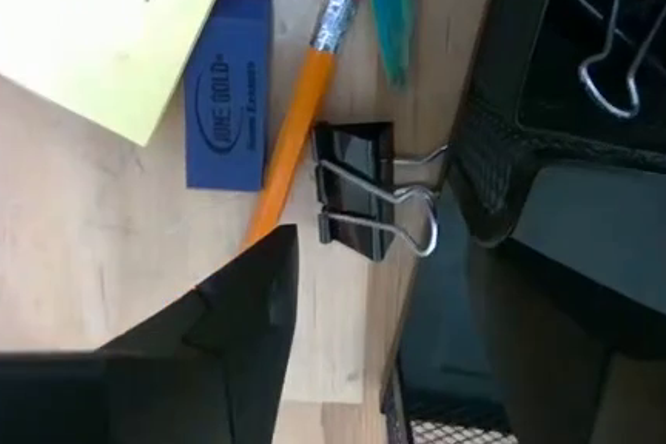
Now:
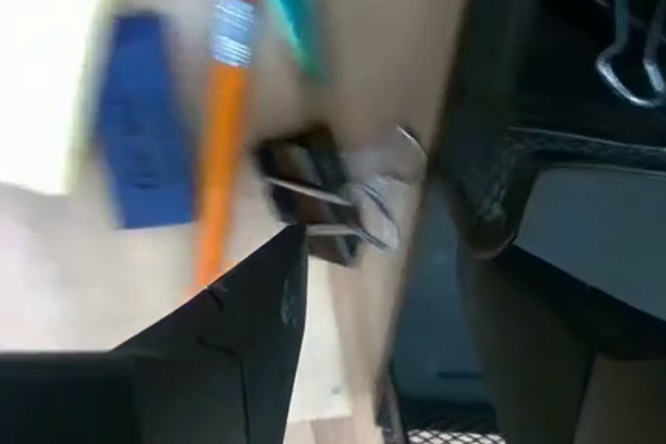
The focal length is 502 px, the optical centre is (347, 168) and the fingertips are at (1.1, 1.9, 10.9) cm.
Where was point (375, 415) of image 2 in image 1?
[380, 405]
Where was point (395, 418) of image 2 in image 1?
[398, 409]
